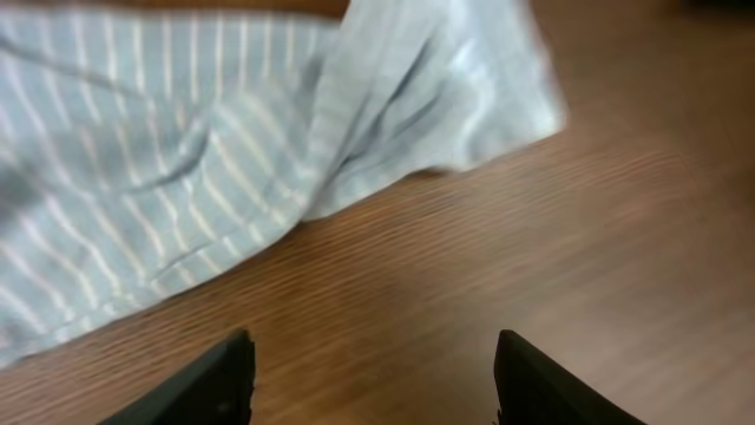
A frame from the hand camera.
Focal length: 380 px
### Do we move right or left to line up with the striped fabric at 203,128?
Left, judging by the image.

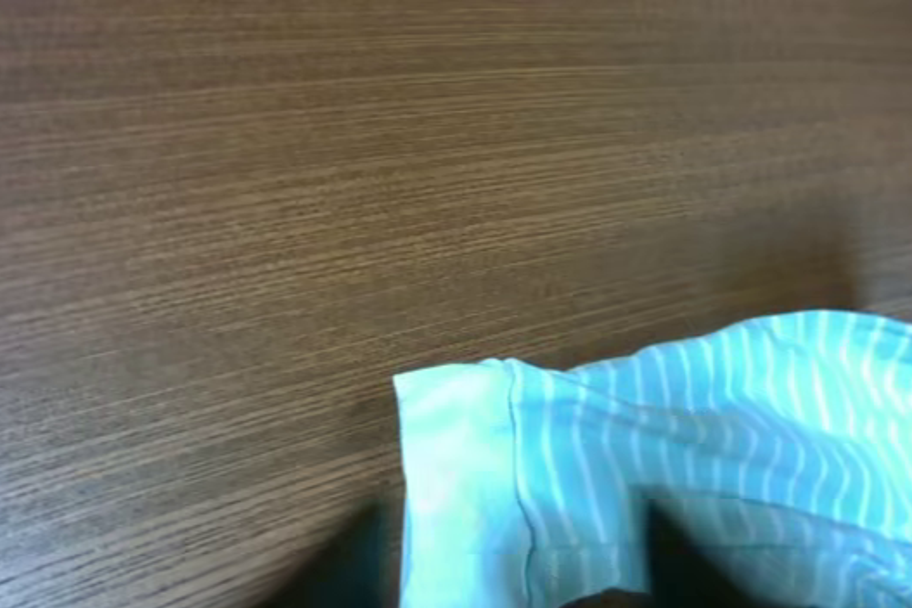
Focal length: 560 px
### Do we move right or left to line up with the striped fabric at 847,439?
Right, judging by the image.

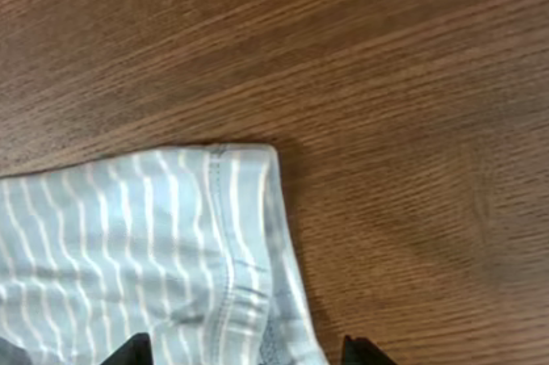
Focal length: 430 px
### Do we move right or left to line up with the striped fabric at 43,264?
Left, judging by the image.

